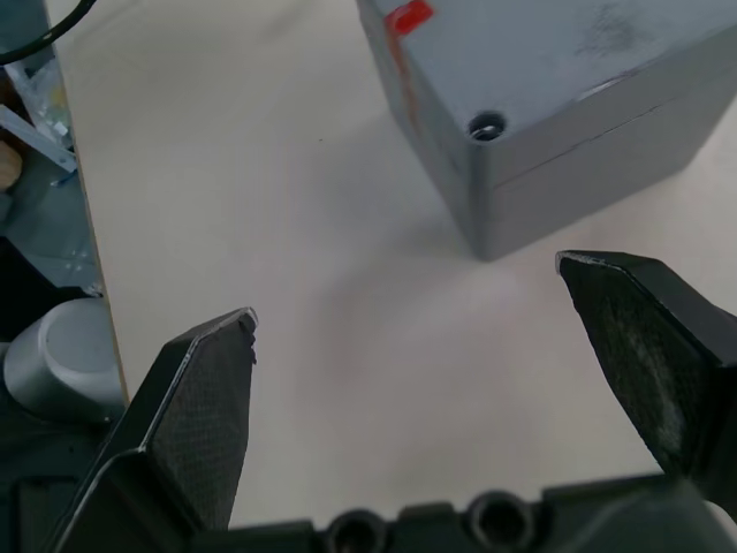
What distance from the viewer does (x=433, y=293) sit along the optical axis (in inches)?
5.35

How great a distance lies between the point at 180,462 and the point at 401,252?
0.309 feet

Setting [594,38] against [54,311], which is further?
[54,311]

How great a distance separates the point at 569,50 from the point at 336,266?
0.085 meters

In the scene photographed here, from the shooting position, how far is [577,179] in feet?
0.381

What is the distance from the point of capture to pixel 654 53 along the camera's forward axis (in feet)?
0.300

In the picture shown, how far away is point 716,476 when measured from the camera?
60 millimetres

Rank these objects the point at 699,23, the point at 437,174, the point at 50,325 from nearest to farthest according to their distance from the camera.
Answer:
1. the point at 699,23
2. the point at 437,174
3. the point at 50,325

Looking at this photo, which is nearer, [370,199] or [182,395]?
[182,395]

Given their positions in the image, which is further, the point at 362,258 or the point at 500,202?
the point at 362,258

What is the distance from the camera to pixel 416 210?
14.9cm

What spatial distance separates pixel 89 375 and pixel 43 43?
20.0cm

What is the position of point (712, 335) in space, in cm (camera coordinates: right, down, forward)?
(4.8, 0.8, 6.2)

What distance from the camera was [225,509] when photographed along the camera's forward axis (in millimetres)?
73

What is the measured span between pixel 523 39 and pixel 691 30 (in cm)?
3.3

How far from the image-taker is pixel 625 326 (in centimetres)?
7.8

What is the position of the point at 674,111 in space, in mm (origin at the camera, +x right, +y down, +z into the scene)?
(75, -40, 107)

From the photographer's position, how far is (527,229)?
0.130 m

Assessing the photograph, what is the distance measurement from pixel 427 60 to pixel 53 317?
30.8cm

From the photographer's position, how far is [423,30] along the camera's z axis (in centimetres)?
10.9

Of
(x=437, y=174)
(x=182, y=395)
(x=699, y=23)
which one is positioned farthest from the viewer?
(x=437, y=174)

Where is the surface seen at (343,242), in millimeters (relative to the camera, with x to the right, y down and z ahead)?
(-7, -11, 148)

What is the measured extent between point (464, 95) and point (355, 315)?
6.8 cm
